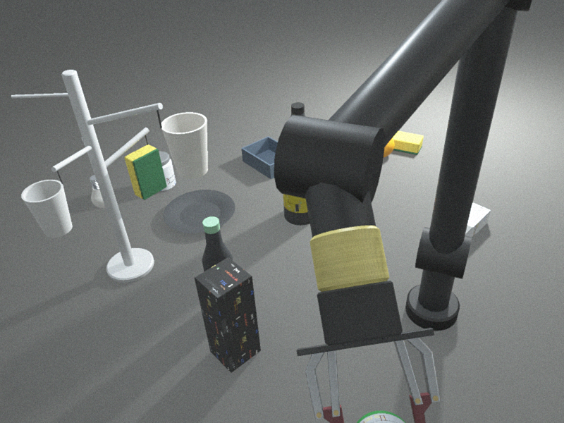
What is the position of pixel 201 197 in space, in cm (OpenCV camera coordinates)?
(-22.3, -4.0, 136.1)

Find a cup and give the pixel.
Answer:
(48,209)

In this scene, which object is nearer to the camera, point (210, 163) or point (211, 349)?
point (211, 349)

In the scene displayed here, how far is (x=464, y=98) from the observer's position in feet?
2.281

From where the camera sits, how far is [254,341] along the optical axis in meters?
0.929

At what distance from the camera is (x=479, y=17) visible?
54.4 cm

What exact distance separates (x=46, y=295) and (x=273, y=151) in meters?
0.767

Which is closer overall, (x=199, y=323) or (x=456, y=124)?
(x=456, y=124)

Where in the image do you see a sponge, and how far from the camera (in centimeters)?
(146, 172), 105.0 centimeters

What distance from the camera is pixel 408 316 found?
1001 millimetres

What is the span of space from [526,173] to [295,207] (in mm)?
690

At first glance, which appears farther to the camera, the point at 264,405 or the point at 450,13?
the point at 264,405

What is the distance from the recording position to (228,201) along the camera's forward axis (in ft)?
4.371

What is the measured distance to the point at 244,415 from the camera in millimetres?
853

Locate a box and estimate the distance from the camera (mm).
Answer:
(229, 313), 837 mm

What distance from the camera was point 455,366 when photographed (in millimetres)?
910

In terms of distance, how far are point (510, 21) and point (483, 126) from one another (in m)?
0.149

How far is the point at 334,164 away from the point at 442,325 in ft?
2.125

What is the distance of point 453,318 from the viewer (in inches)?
37.94

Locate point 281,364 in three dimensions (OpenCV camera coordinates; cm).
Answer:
(-0.1, 28.9, 93.1)
